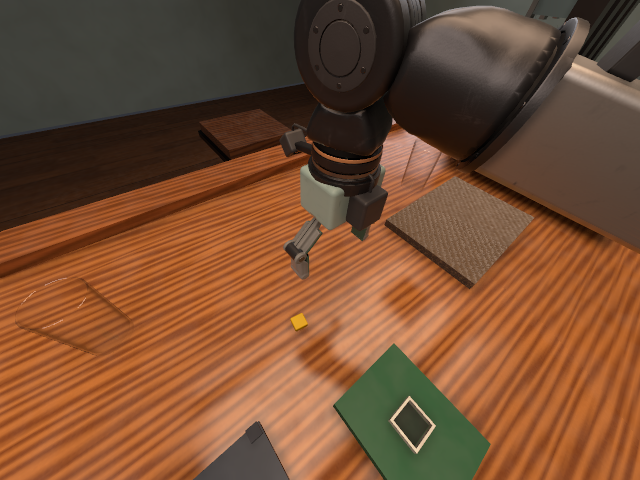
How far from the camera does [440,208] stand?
617 millimetres

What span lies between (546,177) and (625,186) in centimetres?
3.2

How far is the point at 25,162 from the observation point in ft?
7.384

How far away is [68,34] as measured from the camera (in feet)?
7.951

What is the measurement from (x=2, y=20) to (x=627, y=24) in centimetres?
523.9

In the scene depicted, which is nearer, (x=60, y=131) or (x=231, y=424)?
(x=231, y=424)

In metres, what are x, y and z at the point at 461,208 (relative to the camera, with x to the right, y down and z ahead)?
(0.376, -0.084, 0.622)

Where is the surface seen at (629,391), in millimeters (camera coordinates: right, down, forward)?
(493, 241, 373)

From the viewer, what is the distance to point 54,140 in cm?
254.1

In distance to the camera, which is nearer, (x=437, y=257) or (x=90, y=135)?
(x=437, y=257)

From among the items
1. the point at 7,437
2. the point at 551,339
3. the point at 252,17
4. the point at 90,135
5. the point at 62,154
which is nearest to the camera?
the point at 7,437

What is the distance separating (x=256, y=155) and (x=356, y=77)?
2.106 feet

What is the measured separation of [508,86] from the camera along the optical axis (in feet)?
0.372

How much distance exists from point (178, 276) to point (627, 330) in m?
0.865

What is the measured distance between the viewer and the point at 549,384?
373 mm

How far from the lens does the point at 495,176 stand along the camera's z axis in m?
0.144

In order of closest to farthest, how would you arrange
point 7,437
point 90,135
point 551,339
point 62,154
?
point 7,437, point 551,339, point 62,154, point 90,135

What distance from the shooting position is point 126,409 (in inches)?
12.68

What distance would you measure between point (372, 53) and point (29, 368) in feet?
1.926

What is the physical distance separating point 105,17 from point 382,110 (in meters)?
4.016

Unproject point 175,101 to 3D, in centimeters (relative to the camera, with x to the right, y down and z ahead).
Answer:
(-205.8, -197.3, 333.3)

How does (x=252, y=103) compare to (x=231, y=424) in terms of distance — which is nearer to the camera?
(x=231, y=424)

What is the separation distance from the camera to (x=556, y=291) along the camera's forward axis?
49.0cm
